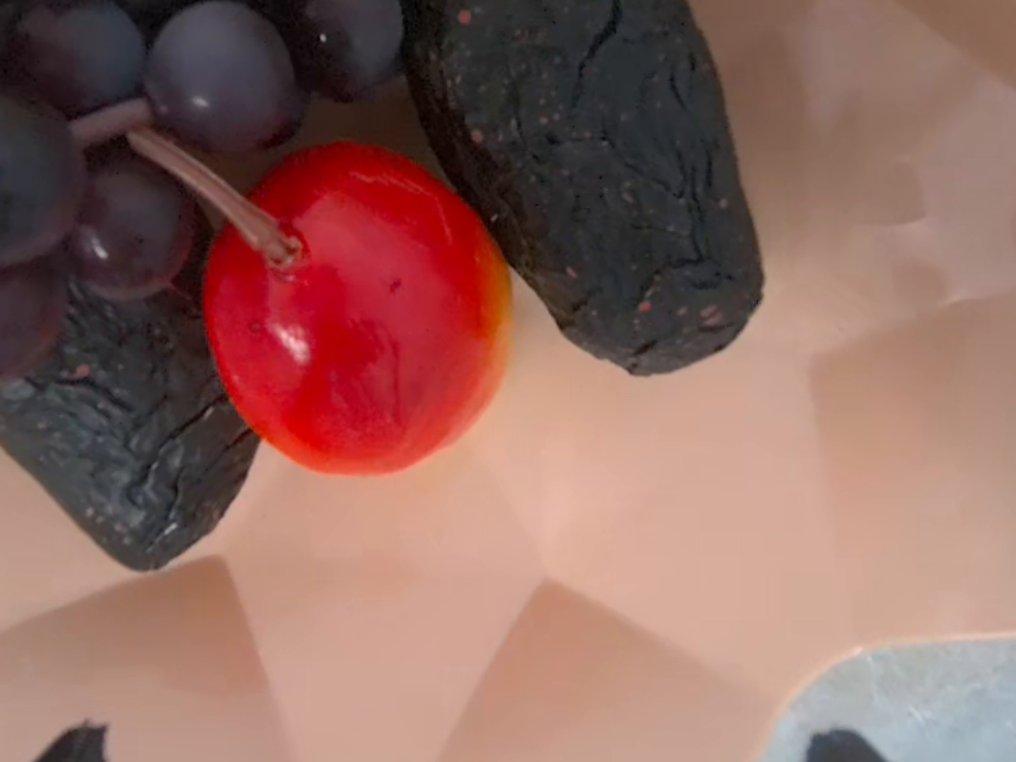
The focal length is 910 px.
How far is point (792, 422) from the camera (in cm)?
18.2
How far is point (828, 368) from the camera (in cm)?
17.9
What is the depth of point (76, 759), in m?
0.088
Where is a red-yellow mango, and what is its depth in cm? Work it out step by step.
Location: (351, 311)
Edges: (248, 423), (466, 204)
Apparent size = √((466 - 248)² + (423 - 204)²) = 309 px
Actual size ≈ 4.4 cm
Distance = focal length × actual size / apparent size = 910 × 4.4 / 309 = 13.0 cm
